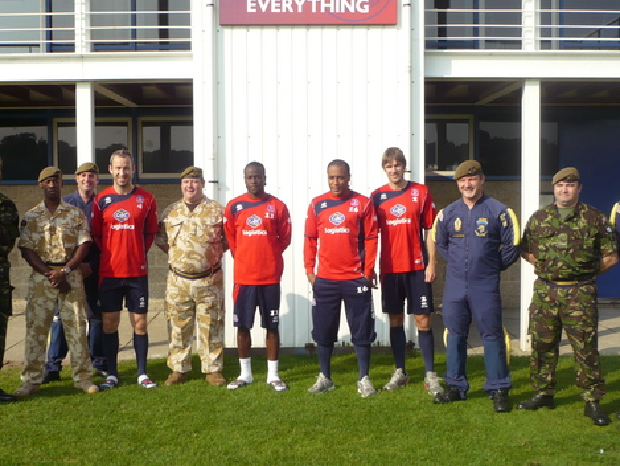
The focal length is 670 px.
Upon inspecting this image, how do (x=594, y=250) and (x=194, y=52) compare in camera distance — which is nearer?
(x=594, y=250)

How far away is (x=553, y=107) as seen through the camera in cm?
940

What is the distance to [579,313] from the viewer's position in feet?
15.0

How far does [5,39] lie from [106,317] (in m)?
5.51

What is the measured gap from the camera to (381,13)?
21.8 feet

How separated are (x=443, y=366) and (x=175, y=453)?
2981mm

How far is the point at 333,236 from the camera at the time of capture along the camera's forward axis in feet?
16.9

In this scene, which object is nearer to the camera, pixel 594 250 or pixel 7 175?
pixel 594 250

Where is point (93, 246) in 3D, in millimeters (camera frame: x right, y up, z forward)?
(-1829, -117, 5583)

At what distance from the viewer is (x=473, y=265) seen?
482 cm

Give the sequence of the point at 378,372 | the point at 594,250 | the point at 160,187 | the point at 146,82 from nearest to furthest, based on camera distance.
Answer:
the point at 594,250 < the point at 378,372 < the point at 146,82 < the point at 160,187

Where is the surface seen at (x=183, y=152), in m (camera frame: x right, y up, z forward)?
(-1.78, 1.12, 9.32)

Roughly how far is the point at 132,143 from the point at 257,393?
204 inches

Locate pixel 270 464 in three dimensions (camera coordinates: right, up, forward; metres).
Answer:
(-0.23, -1.34, 3.88)

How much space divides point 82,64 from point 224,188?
2.04 meters

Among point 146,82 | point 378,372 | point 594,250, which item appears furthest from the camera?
point 146,82

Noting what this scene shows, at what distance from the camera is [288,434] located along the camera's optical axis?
4.34m

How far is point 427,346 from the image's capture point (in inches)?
211

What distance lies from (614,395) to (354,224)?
2.42 meters

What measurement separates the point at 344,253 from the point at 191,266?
123 cm

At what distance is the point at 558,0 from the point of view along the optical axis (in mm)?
8853

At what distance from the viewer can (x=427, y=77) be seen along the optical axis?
6.89 meters
